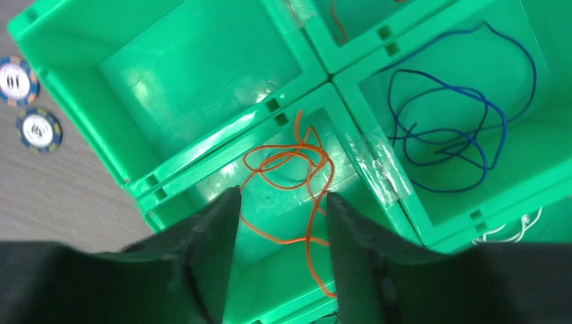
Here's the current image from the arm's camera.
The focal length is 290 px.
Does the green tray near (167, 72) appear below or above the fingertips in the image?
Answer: above
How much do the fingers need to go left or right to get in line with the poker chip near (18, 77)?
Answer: 9.0 in to the left
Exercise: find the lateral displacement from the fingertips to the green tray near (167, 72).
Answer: 3.8 in to the left
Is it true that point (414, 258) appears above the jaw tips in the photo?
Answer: no
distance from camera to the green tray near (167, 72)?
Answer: approx. 9.4 in
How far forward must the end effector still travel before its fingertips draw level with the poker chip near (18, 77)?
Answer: approx. 5.1 in
